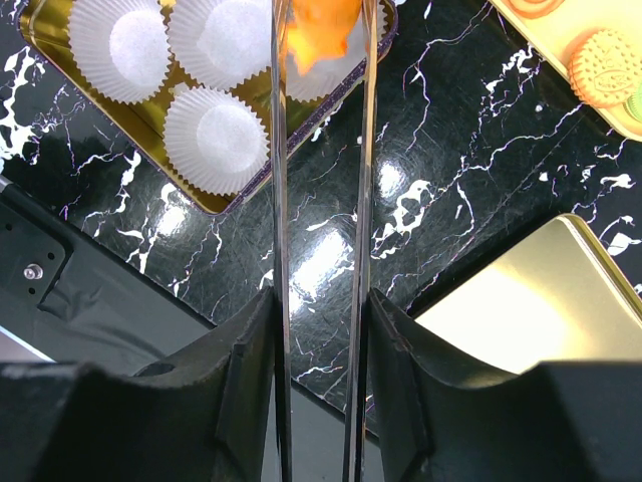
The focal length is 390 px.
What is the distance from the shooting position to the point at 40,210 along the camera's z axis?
0.322 metres

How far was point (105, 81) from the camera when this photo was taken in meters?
0.257

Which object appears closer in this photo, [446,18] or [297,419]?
[446,18]

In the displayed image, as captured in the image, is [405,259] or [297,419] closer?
[405,259]

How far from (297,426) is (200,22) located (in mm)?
330

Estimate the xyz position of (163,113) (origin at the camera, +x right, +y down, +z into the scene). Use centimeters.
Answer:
(-11.1, -9.0, 26.7)

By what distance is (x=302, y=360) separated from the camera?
343mm

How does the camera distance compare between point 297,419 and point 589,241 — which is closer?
point 589,241

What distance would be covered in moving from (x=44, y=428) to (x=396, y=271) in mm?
294

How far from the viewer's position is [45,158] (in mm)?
311

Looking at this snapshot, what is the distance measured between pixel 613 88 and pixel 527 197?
8.4 cm

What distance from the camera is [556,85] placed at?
26.9 centimetres

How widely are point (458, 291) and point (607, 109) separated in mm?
160

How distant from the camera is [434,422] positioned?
0.187 ft

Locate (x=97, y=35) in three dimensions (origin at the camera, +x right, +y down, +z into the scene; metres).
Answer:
(-0.147, -0.136, 0.252)

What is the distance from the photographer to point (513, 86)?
10.66 inches

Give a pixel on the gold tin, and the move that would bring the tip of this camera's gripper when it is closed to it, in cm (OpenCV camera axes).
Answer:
(216, 206), offset (-7.5, -4.7, 12.7)

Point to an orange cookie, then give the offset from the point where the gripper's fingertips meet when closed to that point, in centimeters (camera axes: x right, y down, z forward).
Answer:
(319, 29), offset (-0.1, -12.5, 4.2)

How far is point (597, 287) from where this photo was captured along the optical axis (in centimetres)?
30.3
